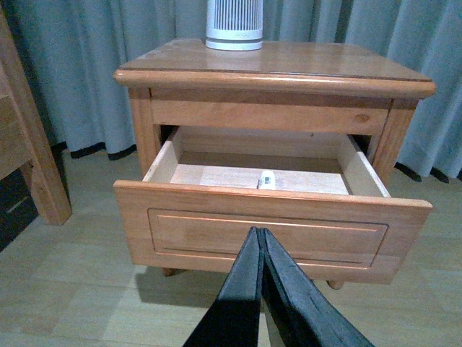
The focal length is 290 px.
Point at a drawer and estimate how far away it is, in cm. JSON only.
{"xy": [190, 215], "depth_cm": 35.4}
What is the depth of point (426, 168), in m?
1.06
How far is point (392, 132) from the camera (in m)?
0.45
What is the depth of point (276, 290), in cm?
7.2
